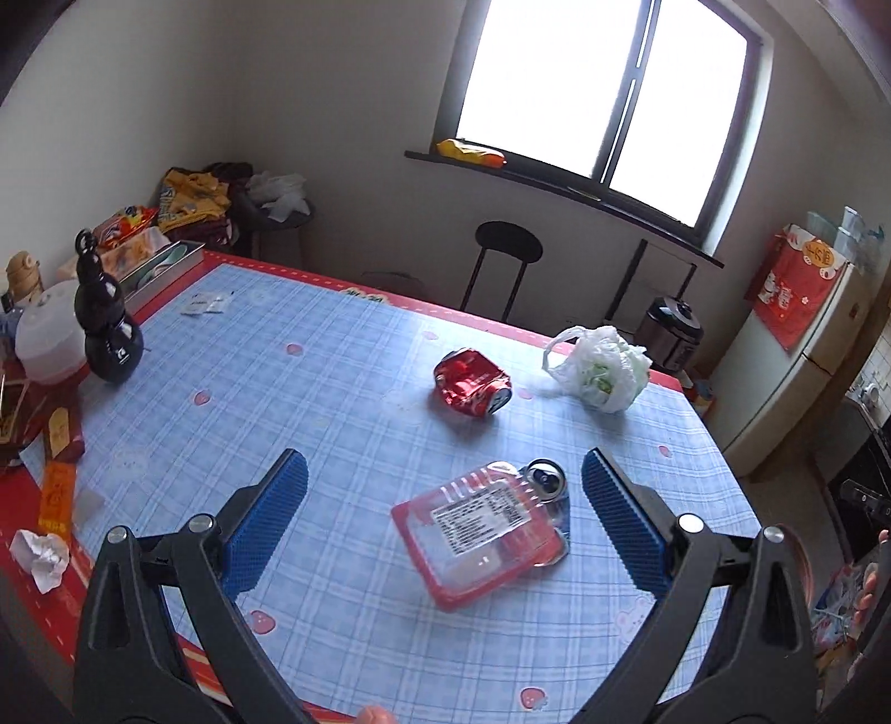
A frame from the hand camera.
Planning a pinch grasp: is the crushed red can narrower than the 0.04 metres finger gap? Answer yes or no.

No.

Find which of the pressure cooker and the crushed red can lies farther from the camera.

The pressure cooker.

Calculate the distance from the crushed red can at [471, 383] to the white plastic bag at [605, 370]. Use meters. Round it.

0.22 metres.

